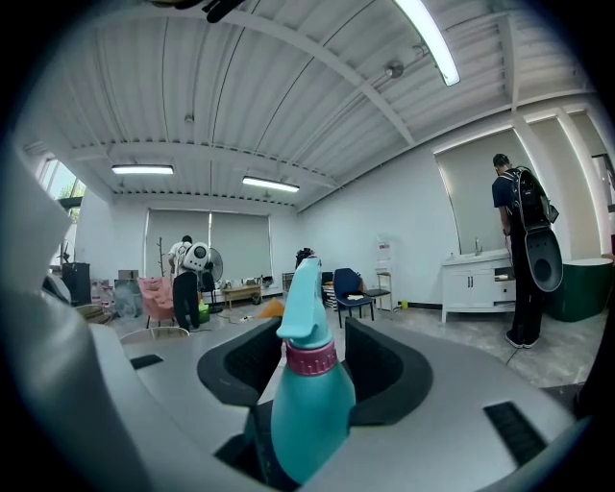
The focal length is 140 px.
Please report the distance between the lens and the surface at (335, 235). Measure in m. 3.68
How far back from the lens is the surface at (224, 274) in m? 3.67
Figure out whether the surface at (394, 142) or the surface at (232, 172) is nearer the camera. surface at (394, 142)
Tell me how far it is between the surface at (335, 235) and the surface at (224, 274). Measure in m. 3.22
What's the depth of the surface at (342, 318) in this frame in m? 2.19
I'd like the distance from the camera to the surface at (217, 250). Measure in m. 3.63
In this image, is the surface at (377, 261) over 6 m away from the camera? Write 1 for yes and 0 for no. 0
